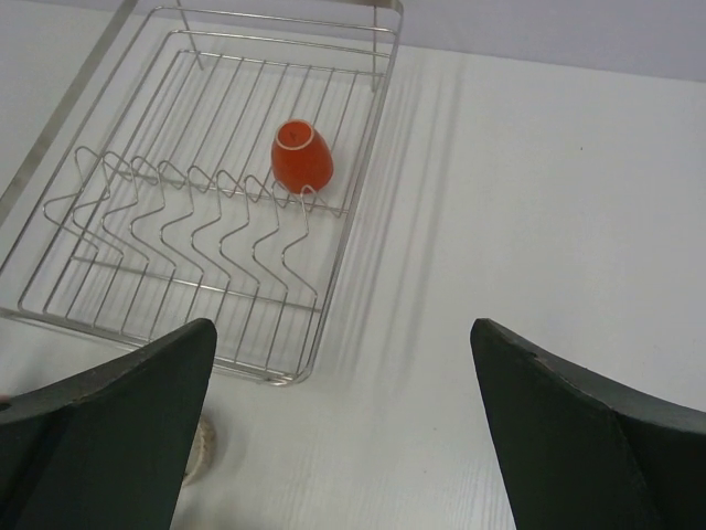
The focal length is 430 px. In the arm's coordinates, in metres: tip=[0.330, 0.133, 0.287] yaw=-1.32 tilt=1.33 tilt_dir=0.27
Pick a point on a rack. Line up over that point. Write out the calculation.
Rack: at (162, 218)
Where the gripper would land: (365, 421)
Offset right in the picture: about -0.224 m
Offset up in the picture: about 0.216 m
Picture right, in the arm's axes = (cos(yaw), sin(yaw)) = (cos(-1.32), sin(-1.32)) = (0.248, -0.969)
Picture up, in the arm's axes = (-sin(yaw), cos(yaw)) = (0.969, 0.248)
Move = offset right * picture right + offset up * picture up = -0.224 * (0.248, -0.969) + 0.216 * (0.969, 0.248) = (0.154, 0.271) m
Target = tip + move = (0.330, 0.133) + (0.154, 0.271) = (0.484, 0.404) m
Distance to move = sqrt(0.154^2 + 0.271^2) = 0.312 m
Lined up already (within 0.02 m)? 0.312 >= 0.02, so no
